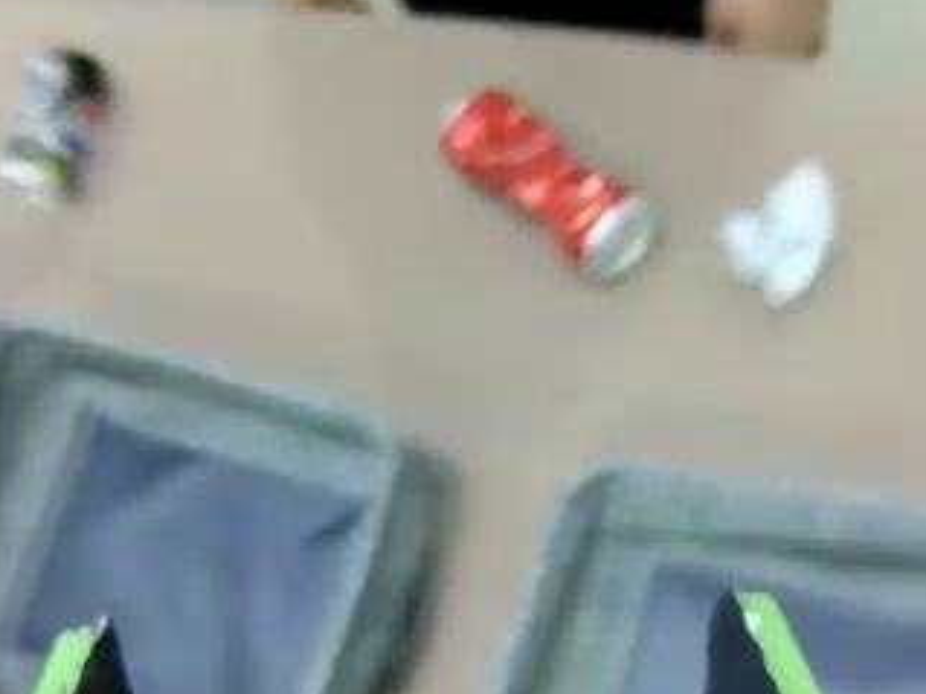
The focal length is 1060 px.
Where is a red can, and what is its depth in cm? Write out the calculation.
Position in the image: (497, 140)
Endpoints: (457, 108), (642, 258)
Size in the image = √((642 - 457)² + (258 - 108)²) = 238 px
True size ≈ 13.4 cm
Depth = focal length · true size / size in the image = 1060 · 13.4 / 238 = 59.7 cm
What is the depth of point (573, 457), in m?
0.540
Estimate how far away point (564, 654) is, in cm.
48.8
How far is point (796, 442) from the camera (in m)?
0.500
